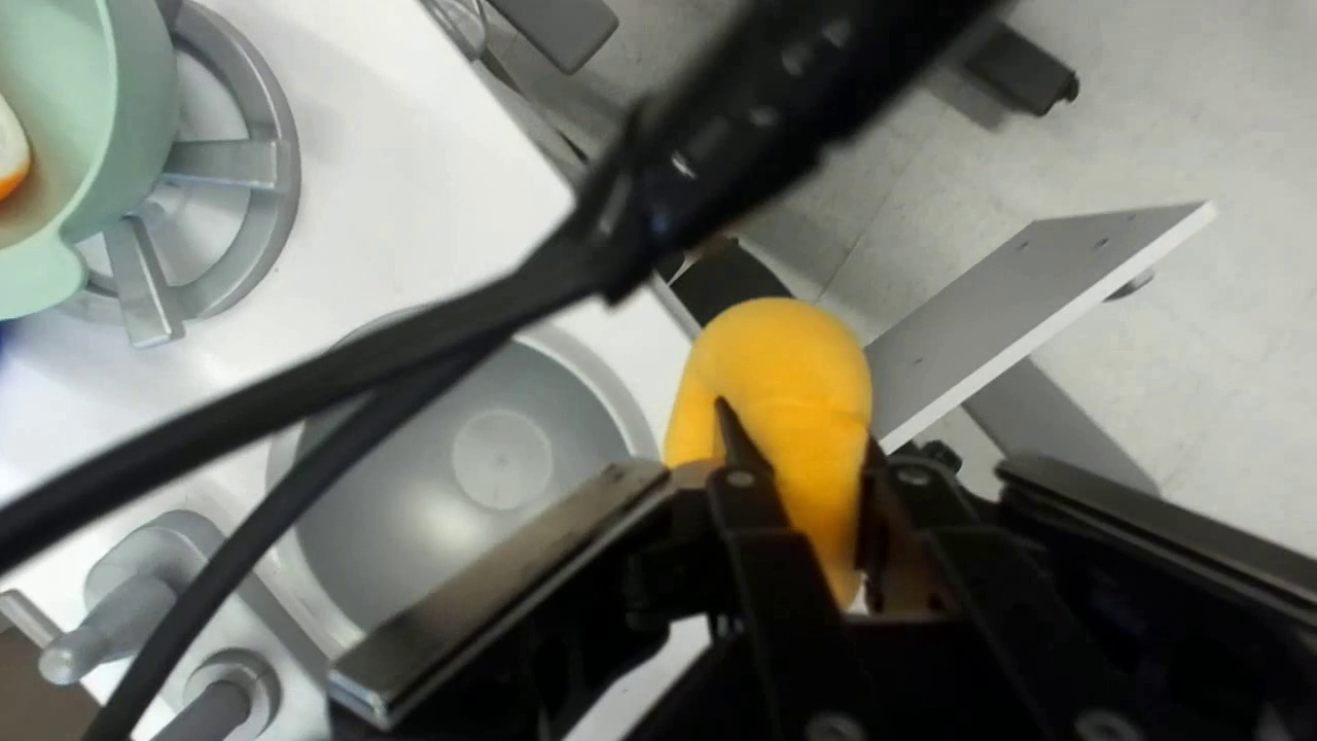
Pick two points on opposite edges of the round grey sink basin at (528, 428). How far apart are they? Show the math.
Physical size ≈ 15.7 cm
Edges: (304, 570), (615, 379)
Size in the image = √((615 − 304)² + (570 − 379)²) = 365 px
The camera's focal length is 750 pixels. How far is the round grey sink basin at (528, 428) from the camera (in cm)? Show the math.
Distance = focal length × physical size / size in the image = 750 × 15.7 / 365 = 32.3 cm
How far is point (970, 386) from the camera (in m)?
0.388
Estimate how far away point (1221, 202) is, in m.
1.145
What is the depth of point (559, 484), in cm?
33.0
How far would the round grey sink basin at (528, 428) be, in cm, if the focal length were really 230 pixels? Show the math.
Distance = focal length × physical size / size in the image = 230 × 15.7 / 365 = 9.9 cm
